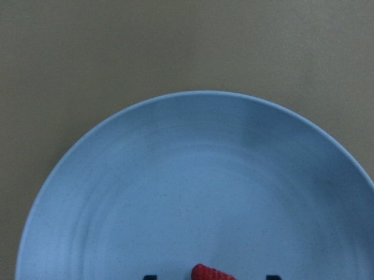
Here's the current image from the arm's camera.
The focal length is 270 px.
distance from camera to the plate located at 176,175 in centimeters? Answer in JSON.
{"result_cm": 18.7}
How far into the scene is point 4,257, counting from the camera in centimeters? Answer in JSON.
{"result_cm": 19.4}
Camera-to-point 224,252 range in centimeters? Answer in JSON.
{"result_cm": 18.0}
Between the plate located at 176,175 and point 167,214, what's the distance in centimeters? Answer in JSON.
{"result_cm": 2.7}
